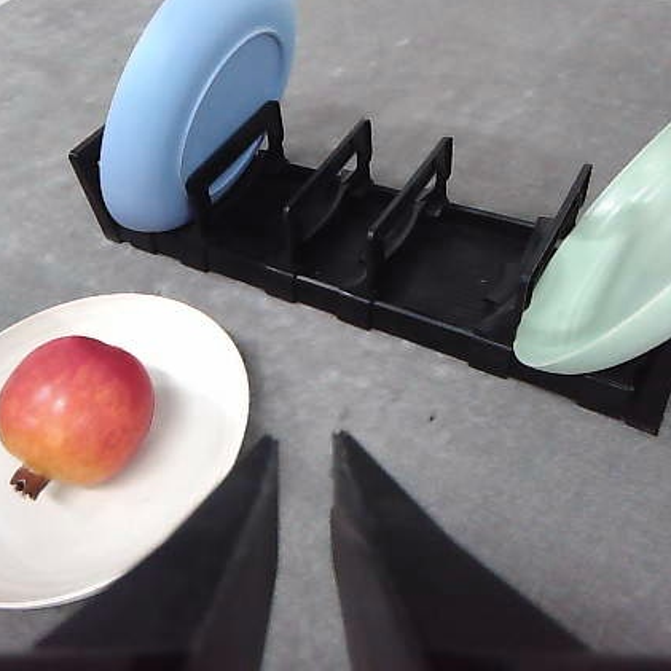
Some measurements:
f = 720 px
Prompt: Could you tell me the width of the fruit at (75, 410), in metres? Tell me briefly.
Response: The width across the fruit at (75, 410) works out to 0.08 m.

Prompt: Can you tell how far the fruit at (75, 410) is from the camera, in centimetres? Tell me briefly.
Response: The fruit at (75, 410) appears at a camera distance of 36 cm.

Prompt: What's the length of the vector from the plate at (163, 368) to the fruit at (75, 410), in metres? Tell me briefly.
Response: Between the plate at (163, 368) and the fruit at (75, 410), the distance is 0.09 m.

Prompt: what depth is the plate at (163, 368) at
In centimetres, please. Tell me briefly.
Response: The plate at (163, 368) lies at roughly 45 cm from the camera.

